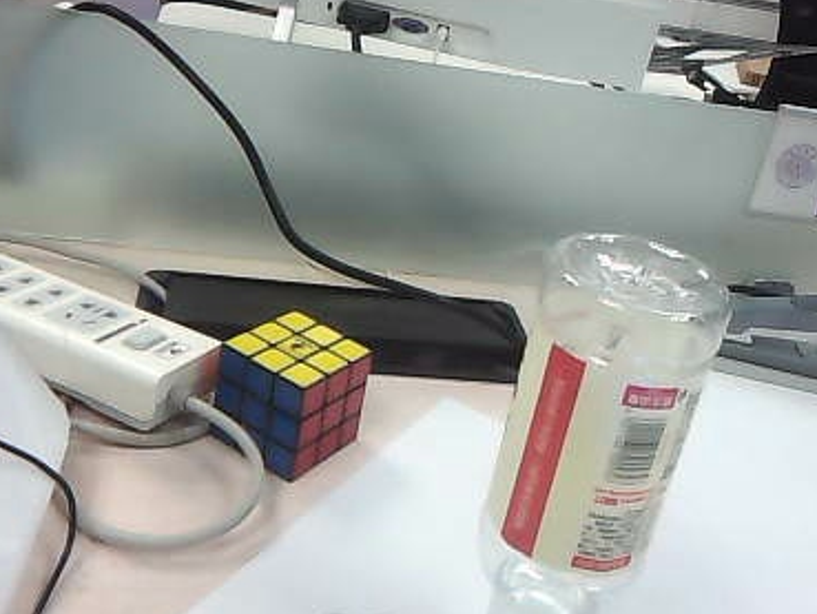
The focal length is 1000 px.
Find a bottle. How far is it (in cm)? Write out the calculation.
Location: (596, 444)
Opposite edges: (497, 464), (660, 505)
Span in pixels = √((660 - 497)² + (505 - 464)²) = 168 px
Actual span ≈ 5.9 cm
Distance from the camera = focal length · actual span / span in pixels = 1000 · 5.9 / 168 = 35.1 cm
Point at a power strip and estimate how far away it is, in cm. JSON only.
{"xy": [63, 333], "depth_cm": 53.0}
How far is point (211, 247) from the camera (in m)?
0.738
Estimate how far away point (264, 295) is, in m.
0.683
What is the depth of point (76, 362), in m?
0.523
